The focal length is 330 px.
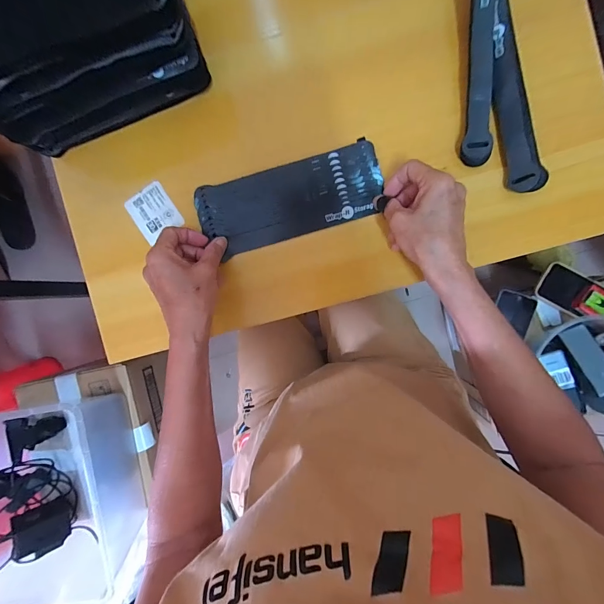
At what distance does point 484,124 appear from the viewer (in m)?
0.326

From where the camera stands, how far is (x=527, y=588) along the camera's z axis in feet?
0.495

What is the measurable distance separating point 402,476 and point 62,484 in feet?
2.376

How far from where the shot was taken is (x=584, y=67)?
33.1 cm

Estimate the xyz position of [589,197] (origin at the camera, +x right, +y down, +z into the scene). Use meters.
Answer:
(0.295, -0.107, 0.337)

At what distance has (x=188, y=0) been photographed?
1.371 ft

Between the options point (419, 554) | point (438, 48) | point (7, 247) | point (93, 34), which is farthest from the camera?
point (7, 247)

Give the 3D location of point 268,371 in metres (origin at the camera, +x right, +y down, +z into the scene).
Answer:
(-0.048, 0.101, 0.471)

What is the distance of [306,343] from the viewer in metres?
0.489

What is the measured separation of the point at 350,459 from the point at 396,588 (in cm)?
8.9

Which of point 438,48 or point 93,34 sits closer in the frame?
point 93,34

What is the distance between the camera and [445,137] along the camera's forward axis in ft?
1.152

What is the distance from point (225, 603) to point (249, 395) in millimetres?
297

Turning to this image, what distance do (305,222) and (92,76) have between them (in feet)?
0.760

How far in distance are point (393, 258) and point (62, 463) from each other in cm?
73.6

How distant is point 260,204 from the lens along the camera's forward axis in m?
0.363

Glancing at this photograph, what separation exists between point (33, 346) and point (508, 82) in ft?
4.049

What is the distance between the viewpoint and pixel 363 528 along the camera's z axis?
193 mm

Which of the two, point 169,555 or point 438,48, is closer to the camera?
point 169,555

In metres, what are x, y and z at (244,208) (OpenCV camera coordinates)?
(-0.063, -0.104, 0.363)

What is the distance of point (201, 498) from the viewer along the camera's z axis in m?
0.310

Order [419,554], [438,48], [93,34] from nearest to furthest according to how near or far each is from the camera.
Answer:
1. [419,554]
2. [93,34]
3. [438,48]

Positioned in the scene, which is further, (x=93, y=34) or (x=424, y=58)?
(x=424, y=58)
